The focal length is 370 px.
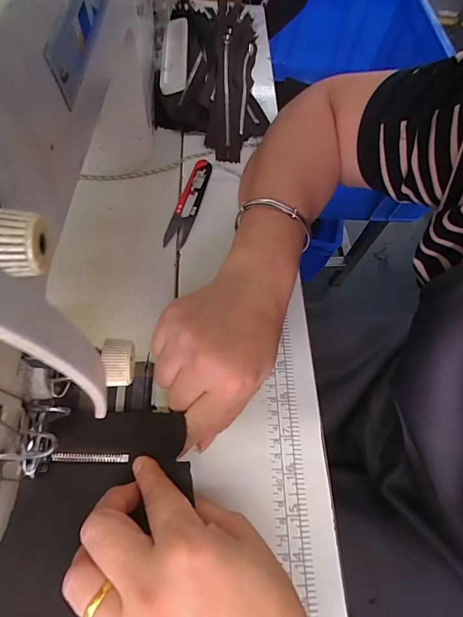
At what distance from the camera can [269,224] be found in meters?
0.281

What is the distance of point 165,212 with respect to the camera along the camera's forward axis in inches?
13.66

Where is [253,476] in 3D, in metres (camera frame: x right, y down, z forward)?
(0.015, 0.119, 0.264)

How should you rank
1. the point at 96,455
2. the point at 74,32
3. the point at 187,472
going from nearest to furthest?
1. the point at 74,32
2. the point at 187,472
3. the point at 96,455

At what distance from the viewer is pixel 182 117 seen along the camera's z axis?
38.5 centimetres

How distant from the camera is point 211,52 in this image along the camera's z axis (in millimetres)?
411

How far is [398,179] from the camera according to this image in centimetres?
30.0

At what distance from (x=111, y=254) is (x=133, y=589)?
24.4cm

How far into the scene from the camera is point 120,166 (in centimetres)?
35.0

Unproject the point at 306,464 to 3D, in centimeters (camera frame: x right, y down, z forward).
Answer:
(5.4, 11.3, 27.1)

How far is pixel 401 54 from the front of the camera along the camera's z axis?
87.5cm

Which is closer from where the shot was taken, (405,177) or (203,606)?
(203,606)

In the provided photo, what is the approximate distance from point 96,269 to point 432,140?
0.930ft

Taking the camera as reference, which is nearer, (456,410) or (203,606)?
(203,606)

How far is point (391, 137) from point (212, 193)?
17.2 centimetres

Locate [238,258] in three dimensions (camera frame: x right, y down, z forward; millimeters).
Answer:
(5, -37, 269)

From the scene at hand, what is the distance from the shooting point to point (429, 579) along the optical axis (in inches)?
13.32

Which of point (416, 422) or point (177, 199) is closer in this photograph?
point (416, 422)

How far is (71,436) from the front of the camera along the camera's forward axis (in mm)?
256

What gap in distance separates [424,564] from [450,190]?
1.073 ft

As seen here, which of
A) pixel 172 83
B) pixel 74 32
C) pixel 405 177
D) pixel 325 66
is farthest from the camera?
pixel 325 66

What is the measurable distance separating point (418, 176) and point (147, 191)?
242mm

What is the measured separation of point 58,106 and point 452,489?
349mm
